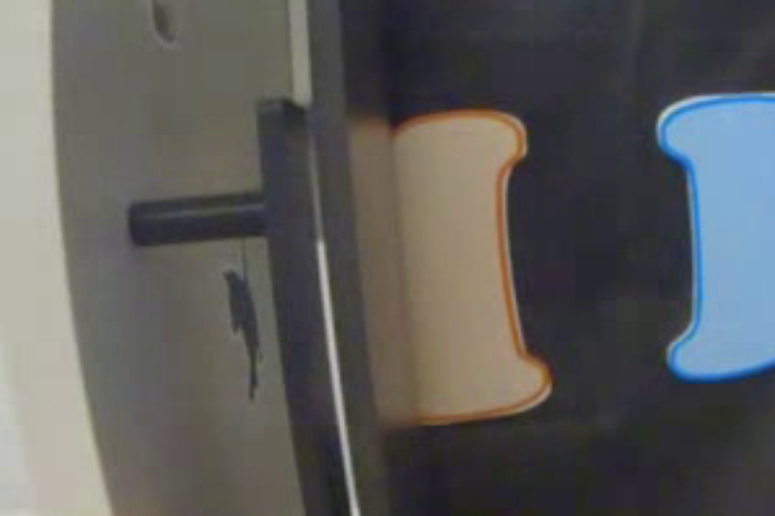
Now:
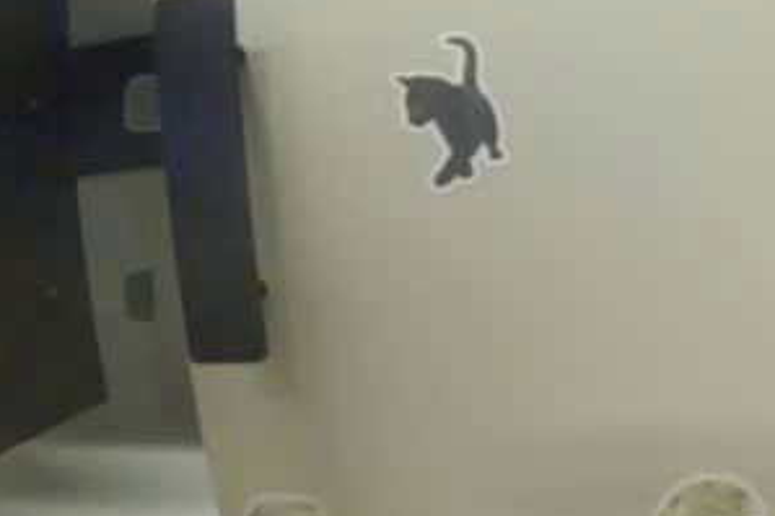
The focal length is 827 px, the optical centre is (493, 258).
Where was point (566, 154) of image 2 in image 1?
hidden
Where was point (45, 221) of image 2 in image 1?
out of view
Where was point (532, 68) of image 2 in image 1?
hidden
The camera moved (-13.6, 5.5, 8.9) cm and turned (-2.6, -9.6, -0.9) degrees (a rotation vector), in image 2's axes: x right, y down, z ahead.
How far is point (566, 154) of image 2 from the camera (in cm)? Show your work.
Match in image 1: hidden, so can't triangulate
Estimated depth ≈ 28.2 cm
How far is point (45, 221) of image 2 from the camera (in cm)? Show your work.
Match in image 1: out of view, so can't triangulate
Estimated depth ≈ 55.3 cm
